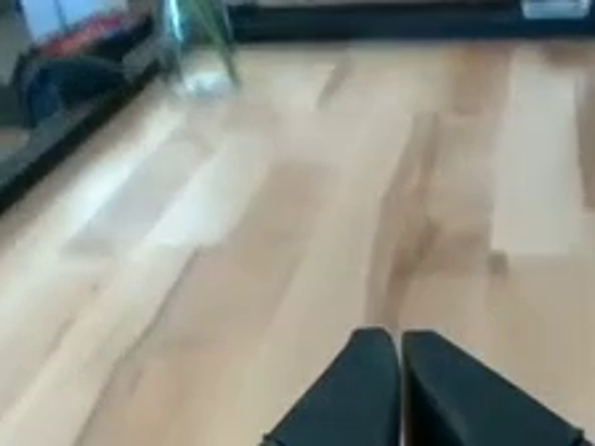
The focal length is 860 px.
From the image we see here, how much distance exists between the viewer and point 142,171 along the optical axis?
529 millimetres

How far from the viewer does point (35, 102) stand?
0.630 m

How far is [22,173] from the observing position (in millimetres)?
522

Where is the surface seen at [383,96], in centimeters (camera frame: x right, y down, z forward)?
(6.0, -8.7, 59.4)

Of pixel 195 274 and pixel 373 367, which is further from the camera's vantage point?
pixel 195 274

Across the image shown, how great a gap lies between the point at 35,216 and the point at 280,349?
0.201 m

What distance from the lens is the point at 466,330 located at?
0.352 m

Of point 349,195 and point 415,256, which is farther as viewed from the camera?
point 349,195

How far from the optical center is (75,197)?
505mm

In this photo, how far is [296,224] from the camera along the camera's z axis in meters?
0.449

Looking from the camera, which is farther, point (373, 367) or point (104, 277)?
point (104, 277)

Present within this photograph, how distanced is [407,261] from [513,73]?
260 millimetres

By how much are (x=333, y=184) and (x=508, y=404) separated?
403mm

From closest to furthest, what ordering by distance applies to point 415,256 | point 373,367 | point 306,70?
point 373,367
point 415,256
point 306,70

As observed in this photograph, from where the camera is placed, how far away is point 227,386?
339 mm

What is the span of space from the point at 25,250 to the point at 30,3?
292.4 centimetres

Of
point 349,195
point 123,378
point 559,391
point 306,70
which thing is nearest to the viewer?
point 559,391

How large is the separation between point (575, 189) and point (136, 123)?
11.87 inches

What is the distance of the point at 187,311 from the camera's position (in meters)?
0.388

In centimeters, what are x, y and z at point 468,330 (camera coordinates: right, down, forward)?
(7.0, 4.4, 35.2)

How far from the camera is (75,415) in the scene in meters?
0.334

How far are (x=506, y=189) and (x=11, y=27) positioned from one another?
13.382 ft

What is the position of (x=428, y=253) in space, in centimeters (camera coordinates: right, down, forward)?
(6.3, 1.4, 40.8)
